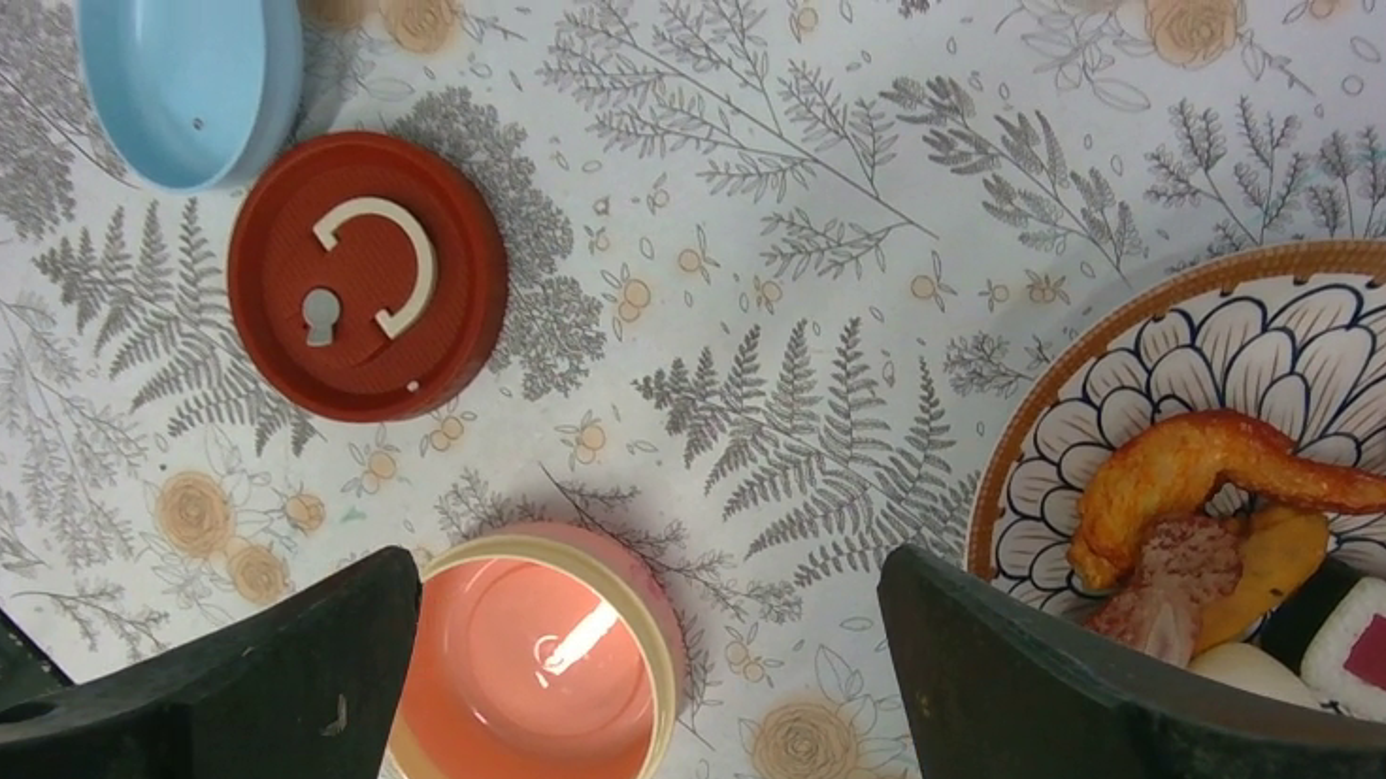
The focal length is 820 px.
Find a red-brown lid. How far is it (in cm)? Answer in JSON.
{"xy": [364, 225], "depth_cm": 32.1}
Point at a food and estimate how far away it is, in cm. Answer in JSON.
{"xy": [1287, 532], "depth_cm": 26.5}
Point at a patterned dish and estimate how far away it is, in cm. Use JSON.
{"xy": [1292, 334], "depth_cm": 26.8}
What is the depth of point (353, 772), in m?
0.117
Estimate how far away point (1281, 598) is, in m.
0.271
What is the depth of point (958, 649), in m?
0.111
